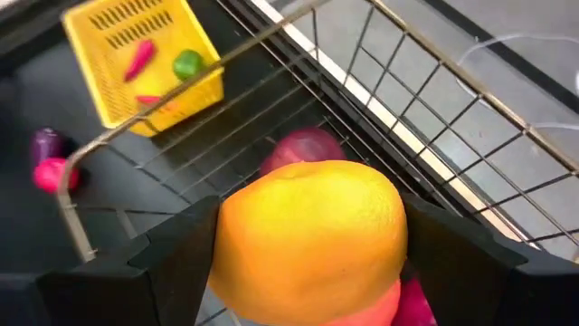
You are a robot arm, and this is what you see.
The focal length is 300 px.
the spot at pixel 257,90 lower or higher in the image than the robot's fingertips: higher
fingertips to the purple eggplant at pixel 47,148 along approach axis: 0.175m
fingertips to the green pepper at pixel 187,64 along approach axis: 0.212m
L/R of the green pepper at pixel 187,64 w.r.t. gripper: left
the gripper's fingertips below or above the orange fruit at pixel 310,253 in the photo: above
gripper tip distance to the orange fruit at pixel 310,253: 0.032m
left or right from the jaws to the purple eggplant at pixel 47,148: left
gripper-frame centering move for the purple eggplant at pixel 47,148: 0.245m left and 0.031m down
